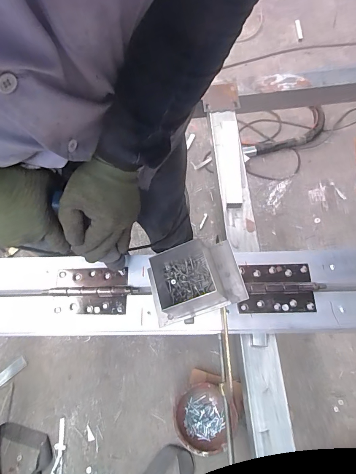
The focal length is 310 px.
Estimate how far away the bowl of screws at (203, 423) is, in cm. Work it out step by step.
Edge pixels: (203, 382), (203, 456)
Physical span: about 24.0 cm
Span in the image = 456 - 382 = 74 px
Depth = focal length * physical span / span in the image = 310 * 24.0 / 74 = 100.5 cm
